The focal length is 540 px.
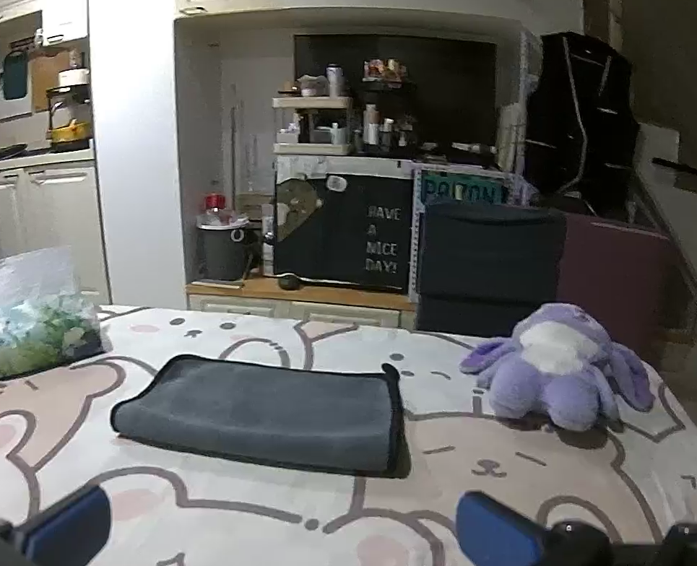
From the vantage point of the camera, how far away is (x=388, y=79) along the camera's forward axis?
2146 millimetres

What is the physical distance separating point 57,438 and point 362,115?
207.2cm

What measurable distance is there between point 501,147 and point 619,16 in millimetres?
831

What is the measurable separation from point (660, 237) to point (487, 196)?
734mm

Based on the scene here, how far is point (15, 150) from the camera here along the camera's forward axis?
8.549 feet

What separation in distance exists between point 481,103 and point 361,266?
3.227 ft

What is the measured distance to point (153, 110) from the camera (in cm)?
219.3

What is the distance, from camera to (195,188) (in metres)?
2.44

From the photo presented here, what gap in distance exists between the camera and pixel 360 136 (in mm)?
2350

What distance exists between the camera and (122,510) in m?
0.41

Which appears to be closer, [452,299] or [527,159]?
[452,299]

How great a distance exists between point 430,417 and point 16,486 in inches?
17.78

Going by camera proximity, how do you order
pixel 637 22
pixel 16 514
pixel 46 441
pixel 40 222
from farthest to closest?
pixel 40 222, pixel 637 22, pixel 46 441, pixel 16 514

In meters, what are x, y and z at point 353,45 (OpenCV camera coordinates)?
(0.050, -1.146, 2.415)

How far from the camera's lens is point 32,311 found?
2.090ft

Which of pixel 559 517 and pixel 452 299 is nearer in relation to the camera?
pixel 559 517

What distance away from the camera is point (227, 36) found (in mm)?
2476

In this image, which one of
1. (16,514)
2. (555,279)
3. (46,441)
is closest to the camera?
(16,514)

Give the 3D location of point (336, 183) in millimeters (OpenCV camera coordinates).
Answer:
(-44, -435, 2310)

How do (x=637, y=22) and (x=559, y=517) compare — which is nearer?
(x=559, y=517)

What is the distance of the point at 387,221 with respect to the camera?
231.9 centimetres

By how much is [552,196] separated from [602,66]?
590 mm

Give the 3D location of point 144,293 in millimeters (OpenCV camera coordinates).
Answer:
(-993, 34, 2502)
